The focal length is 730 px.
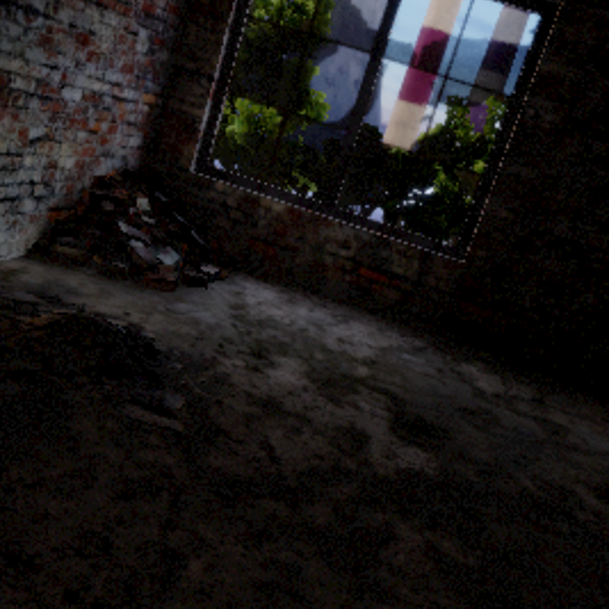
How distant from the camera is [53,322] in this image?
12.0 feet

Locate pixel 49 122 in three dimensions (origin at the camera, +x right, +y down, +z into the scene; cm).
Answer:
(-168, -118, 484)

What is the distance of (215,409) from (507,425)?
2.14 metres

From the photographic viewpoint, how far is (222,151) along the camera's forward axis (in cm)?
2271

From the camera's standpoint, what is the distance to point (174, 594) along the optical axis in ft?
7.05

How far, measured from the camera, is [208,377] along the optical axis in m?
3.94

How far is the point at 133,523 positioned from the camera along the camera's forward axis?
7.98 feet

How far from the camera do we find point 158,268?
548 centimetres

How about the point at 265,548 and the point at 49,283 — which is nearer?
the point at 265,548

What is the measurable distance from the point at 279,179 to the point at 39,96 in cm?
2022

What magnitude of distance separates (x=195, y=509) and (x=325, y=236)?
4.26 m

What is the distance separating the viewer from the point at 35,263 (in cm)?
498

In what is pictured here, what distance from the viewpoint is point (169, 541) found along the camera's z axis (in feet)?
7.86

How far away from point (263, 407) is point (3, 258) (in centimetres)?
222

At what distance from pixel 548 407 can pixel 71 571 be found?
4216 mm

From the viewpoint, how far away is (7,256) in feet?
16.0

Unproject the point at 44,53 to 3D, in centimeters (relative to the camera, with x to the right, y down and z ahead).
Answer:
(-159, -152, 454)

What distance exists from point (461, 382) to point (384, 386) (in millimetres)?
942

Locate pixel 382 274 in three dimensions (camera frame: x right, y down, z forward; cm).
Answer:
(70, -25, 661)
